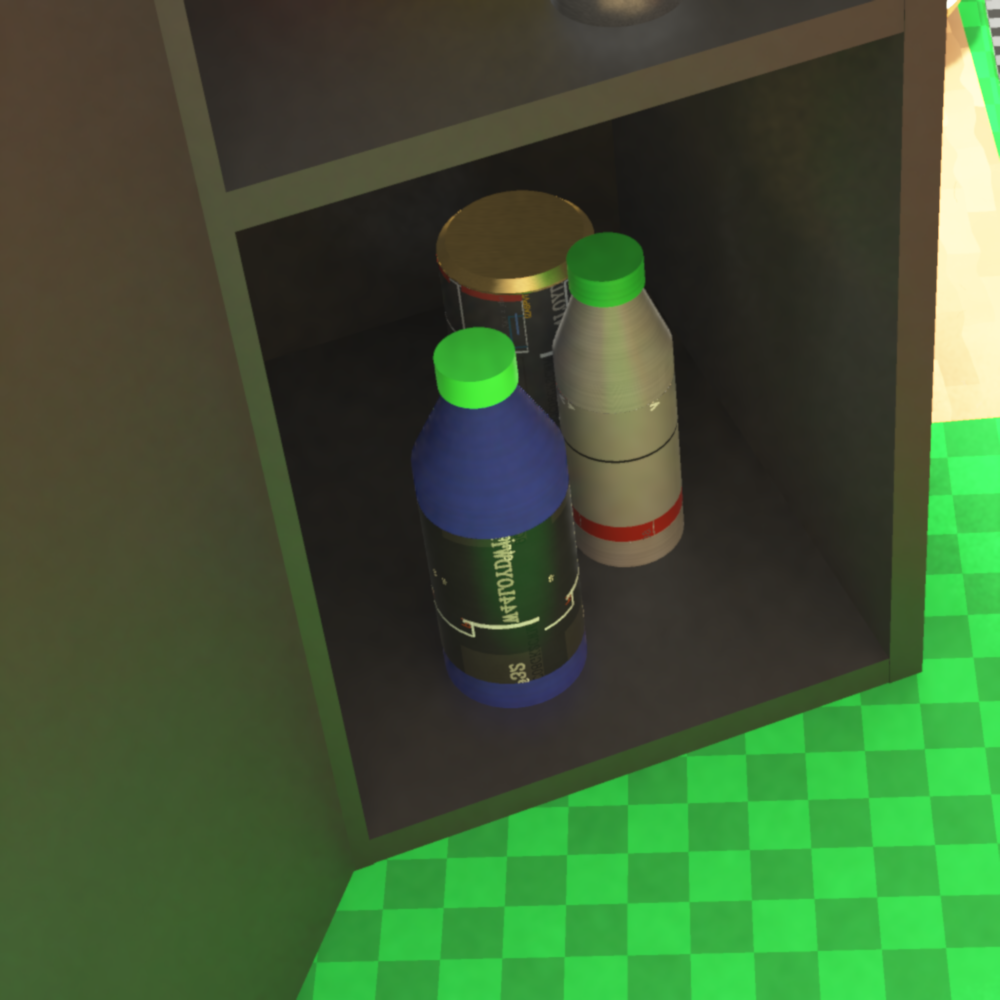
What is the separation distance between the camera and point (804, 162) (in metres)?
0.90

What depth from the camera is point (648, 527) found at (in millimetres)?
1024

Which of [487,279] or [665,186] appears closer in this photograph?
[487,279]

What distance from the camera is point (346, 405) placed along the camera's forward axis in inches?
44.41

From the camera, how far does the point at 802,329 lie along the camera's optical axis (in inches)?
37.94

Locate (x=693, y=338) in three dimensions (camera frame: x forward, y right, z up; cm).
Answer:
(111.6, 8.8, 7.4)

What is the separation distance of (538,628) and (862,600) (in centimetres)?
13.9

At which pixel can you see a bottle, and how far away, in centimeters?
[498,529], 91.6 centimeters

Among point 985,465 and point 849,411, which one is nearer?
point 849,411

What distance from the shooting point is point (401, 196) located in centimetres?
112.0

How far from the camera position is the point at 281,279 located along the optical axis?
112.7 centimetres

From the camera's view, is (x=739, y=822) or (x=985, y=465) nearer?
(x=739, y=822)

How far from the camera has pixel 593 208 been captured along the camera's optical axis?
3.819ft

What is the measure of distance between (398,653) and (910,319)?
274 mm

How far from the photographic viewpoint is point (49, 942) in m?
0.71

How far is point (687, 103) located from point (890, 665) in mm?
247

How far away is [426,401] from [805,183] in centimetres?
27.2

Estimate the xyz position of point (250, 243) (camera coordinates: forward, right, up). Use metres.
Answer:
(1.108, -0.113, 0.116)
